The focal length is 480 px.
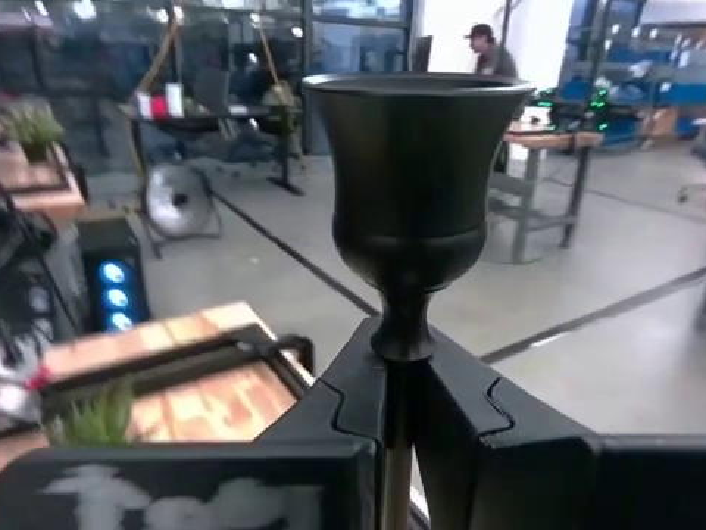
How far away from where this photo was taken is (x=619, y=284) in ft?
9.765

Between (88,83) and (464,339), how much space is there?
140.67 inches

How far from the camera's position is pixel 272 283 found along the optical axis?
9.335 feet

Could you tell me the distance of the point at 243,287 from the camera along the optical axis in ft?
9.089

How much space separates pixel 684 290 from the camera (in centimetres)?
291.2

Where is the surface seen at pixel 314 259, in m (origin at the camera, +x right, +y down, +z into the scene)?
(-0.258, -0.036, 3.204)

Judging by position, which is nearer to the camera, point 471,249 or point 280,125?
point 471,249

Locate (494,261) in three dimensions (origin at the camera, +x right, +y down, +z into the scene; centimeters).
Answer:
(97.1, -2.6, 327.4)

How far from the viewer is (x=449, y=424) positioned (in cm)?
7.1

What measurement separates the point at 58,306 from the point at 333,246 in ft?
6.791

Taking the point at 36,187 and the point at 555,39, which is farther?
the point at 555,39

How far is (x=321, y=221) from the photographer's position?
153.76 inches

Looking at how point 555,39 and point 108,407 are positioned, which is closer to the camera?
point 108,407

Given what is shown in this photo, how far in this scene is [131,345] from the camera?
2.374 ft

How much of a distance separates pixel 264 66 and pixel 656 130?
4.331 m

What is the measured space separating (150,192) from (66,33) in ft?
5.416

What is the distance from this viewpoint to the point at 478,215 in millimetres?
83

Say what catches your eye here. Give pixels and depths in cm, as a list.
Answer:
- slim black candle stick holder (415, 140): 7.1 cm
